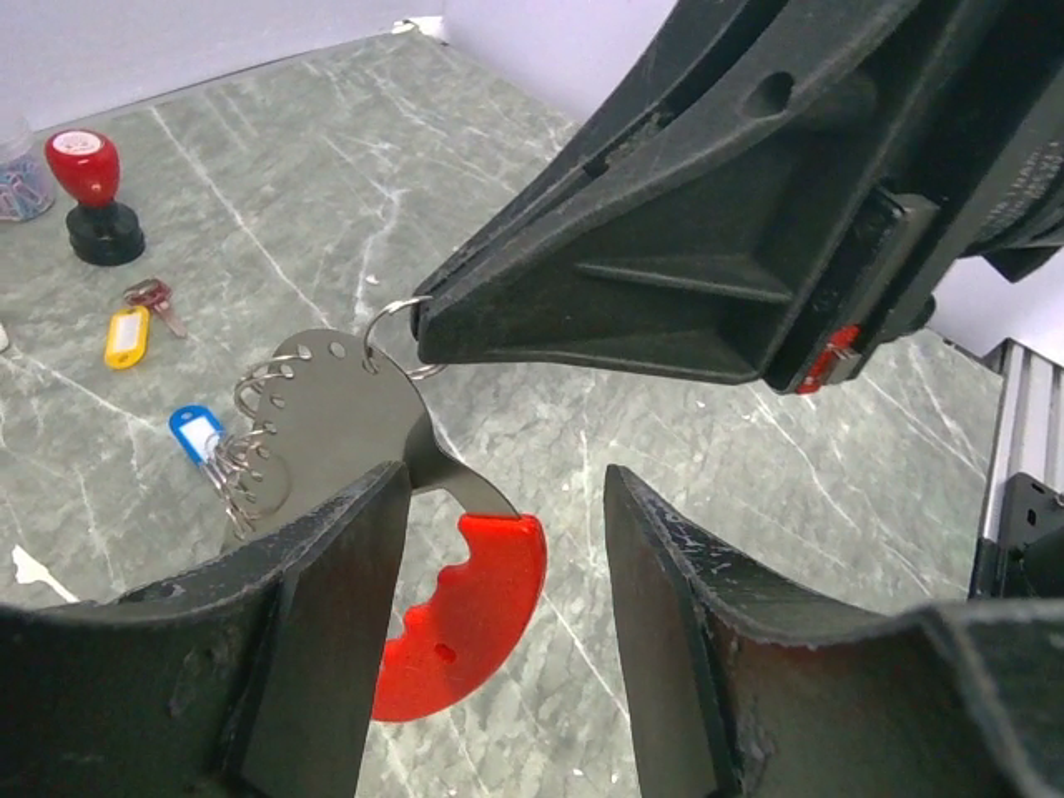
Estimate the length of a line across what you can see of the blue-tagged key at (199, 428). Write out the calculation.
Real size ≈ 2.1 cm
Edge pixels: (182, 443), (214, 416)
Size in the image = √((214 − 182)² + (443 − 416)²) = 42 px
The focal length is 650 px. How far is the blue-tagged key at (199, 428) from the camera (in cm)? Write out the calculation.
Distance from the camera = focal length × real size / size in the image = 650 × 2.1 / 42 = 32.5 cm
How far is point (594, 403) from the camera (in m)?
0.44
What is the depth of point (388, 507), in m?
0.12
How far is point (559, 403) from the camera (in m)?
0.44
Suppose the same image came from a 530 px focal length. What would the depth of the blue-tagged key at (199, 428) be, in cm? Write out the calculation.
Distance from the camera = focal length × real size / size in the image = 530 × 2.1 / 42 = 26.5 cm
